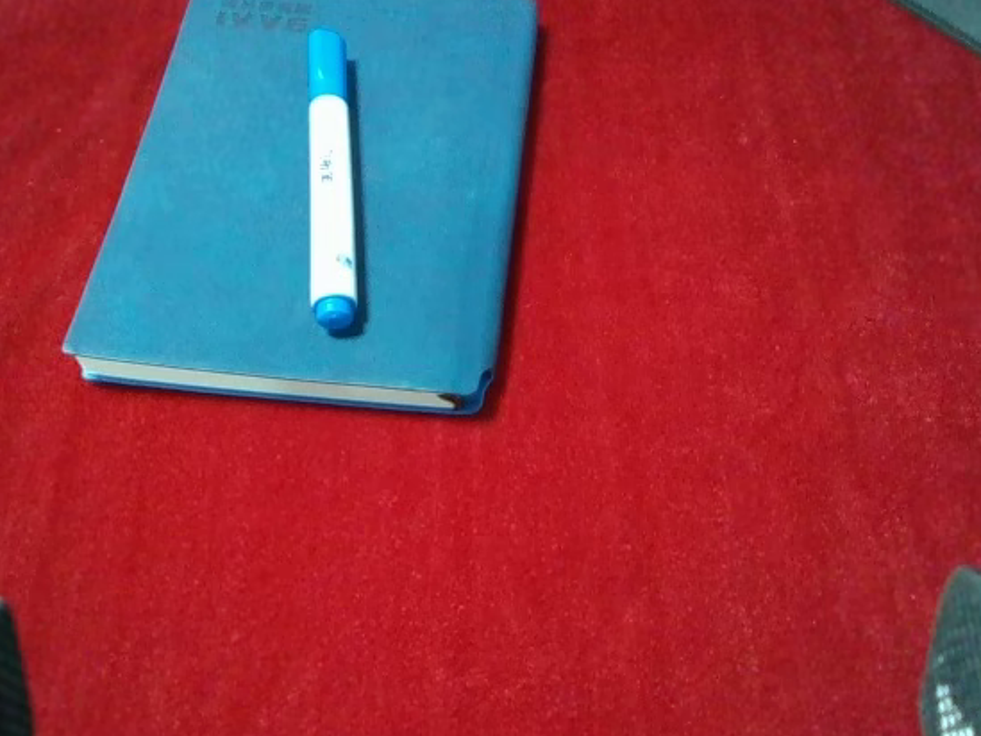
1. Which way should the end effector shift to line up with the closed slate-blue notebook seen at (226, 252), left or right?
Left
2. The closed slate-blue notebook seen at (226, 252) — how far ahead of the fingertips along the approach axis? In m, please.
Approx. 0.291 meters
